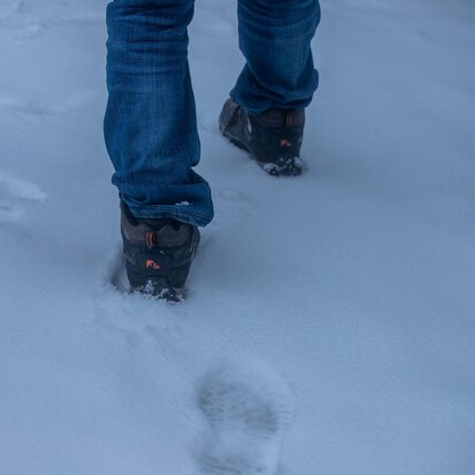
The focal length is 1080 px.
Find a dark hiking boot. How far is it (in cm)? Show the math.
Pixel: (157, 254)
Edges: (122, 202), (178, 301)
Size in pixels = sqrt((178 - 122)^2 + (301 - 202)^2) = 114 px
Real size ≈ 13.0 cm
Depth = focal length * real size / size in pixels = 1080 * 13.0 / 114 = 123.2 cm
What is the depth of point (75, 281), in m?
1.265
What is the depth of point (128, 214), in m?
1.239
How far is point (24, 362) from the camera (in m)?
1.162
